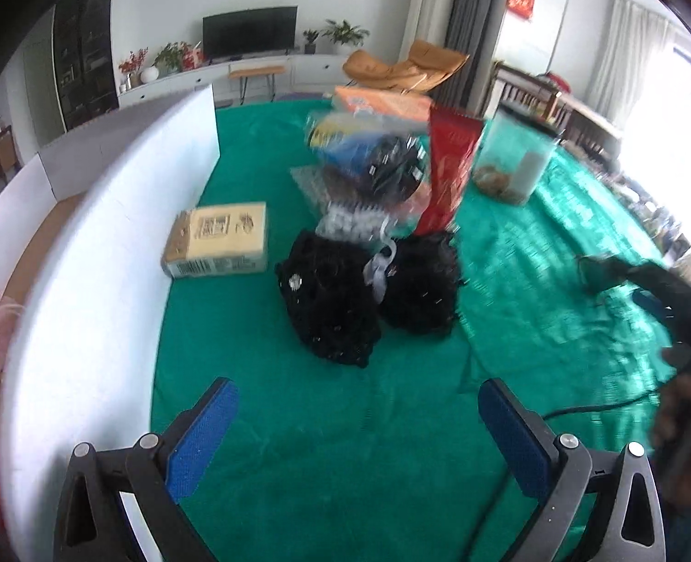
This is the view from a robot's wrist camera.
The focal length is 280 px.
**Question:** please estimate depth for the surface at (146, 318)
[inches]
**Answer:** 5.7

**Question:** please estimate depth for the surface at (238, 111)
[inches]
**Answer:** 17.1

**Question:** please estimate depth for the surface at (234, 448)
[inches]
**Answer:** 4.9

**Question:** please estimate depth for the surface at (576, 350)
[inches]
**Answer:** 6.9

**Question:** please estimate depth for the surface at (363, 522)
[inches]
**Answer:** 4.1

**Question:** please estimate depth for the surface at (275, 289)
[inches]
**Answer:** 7.6

